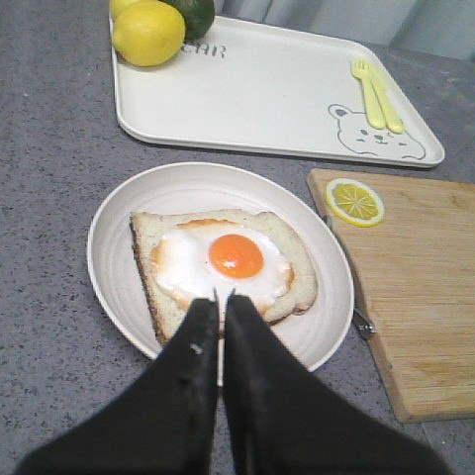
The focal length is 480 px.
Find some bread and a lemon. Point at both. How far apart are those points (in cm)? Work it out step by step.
Bread: at (150, 227), depth: about 35.9 cm
Lemon: at (350, 198), depth: about 45.2 cm
Difference across the image: about 17.5 cm
Depth difference = 45.2 - 35.9 = 9.3 cm
Straight-line distance = sqrt(difference across the image^2 + depth difference^2) = sqrt(17.5^2 + 9.3^2) = 19.8 cm
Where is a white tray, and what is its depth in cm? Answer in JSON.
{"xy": [260, 88], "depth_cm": 57.1}
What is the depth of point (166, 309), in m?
0.318
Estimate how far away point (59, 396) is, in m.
0.280
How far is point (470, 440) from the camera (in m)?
0.333
